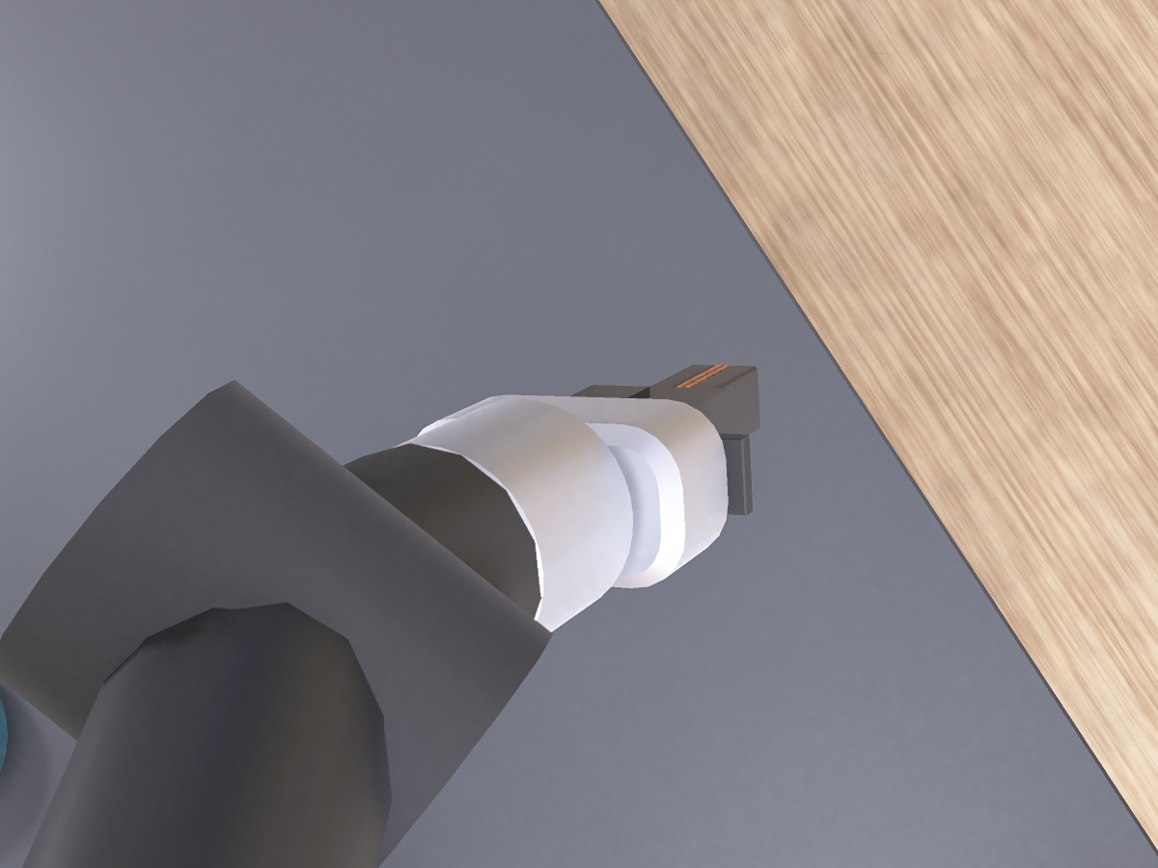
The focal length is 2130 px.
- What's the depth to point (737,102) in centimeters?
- 195.9cm
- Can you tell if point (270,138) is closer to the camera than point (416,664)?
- No
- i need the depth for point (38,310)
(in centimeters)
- 102.2cm
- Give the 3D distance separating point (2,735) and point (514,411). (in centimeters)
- 53.2cm
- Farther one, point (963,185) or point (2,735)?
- Point (963,185)
